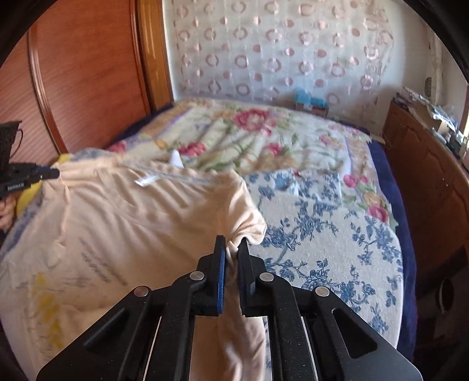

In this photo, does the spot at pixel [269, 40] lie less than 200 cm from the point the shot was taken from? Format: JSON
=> {"value": true}
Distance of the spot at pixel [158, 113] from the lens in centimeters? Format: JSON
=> {"value_cm": 100.1}
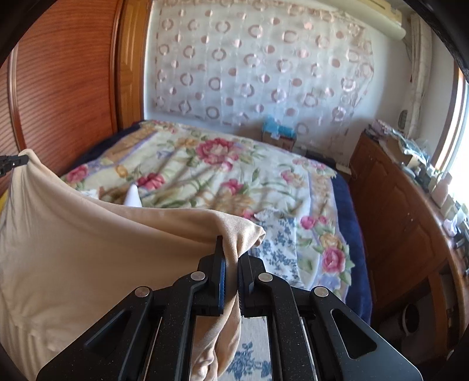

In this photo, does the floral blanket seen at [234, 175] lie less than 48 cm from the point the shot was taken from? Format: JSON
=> {"value": false}
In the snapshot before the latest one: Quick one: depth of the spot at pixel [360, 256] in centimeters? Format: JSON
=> {"value_cm": 14.3}
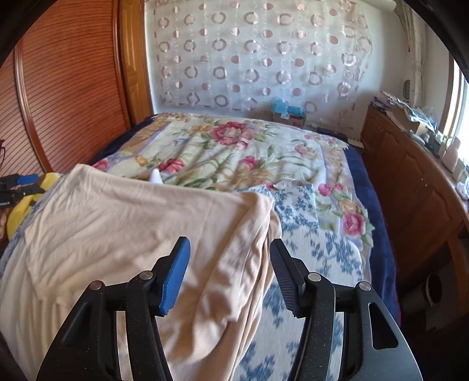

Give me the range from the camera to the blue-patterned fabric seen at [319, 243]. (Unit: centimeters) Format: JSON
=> {"value_cm": 21.0}
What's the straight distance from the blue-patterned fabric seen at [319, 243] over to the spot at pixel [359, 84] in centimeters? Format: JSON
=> {"value_cm": 185.2}
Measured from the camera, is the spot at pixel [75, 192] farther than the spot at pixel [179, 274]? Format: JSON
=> {"value": true}
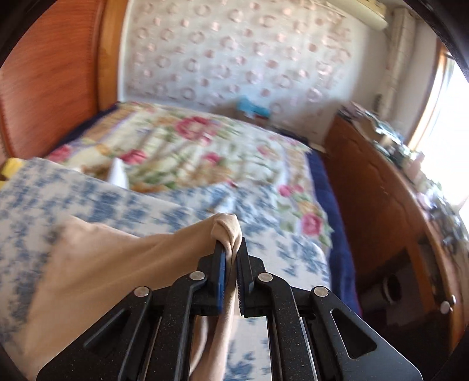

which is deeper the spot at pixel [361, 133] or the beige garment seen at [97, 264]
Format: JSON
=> {"value": "spot at pixel [361, 133]"}
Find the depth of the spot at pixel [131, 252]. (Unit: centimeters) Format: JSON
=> {"value_cm": 15.6}
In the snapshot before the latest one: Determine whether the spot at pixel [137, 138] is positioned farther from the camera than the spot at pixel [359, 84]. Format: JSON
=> {"value": false}
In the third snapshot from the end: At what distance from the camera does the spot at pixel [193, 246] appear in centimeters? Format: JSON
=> {"value_cm": 12.8}
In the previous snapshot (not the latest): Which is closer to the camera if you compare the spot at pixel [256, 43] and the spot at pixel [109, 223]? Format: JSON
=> {"value": "spot at pixel [109, 223]"}
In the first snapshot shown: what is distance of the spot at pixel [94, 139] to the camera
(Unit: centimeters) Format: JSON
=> {"value_cm": 76.3}
